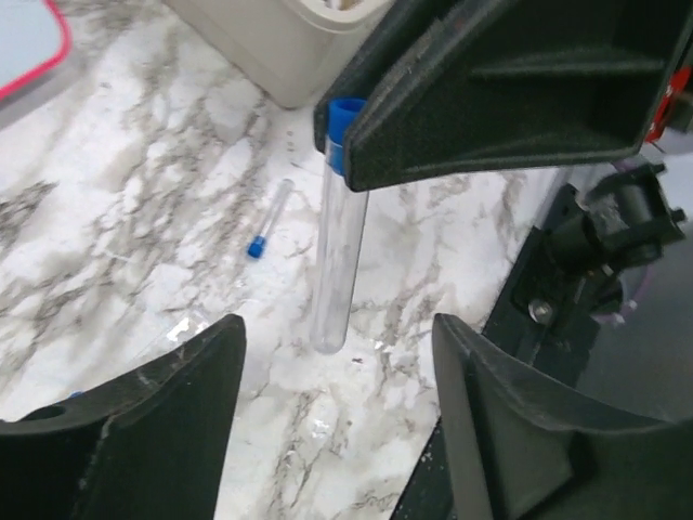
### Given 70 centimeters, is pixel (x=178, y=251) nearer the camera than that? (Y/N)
Y

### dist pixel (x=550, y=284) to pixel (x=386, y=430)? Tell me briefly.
Straight line: 25.4 centimeters.

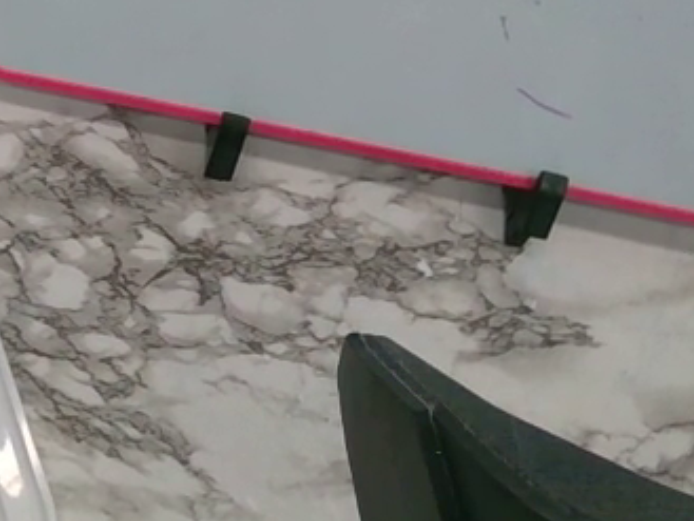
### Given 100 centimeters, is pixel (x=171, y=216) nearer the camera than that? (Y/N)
Y

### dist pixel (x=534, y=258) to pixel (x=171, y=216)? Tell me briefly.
Straight line: 18.0 centimeters.

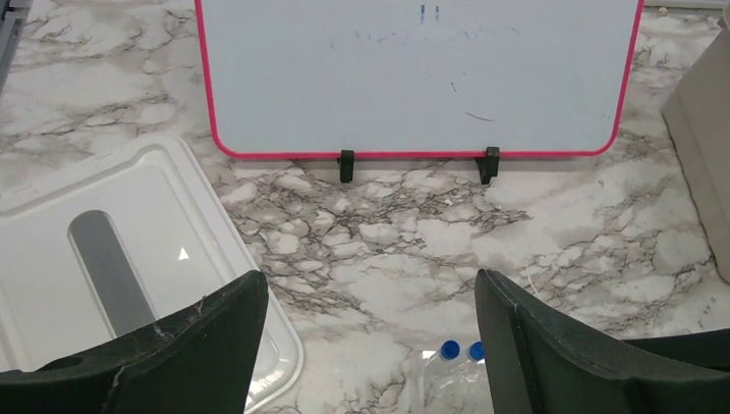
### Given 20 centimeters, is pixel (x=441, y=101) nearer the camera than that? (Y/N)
N

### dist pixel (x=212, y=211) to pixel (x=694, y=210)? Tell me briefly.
Straight line: 52.7 centimeters.

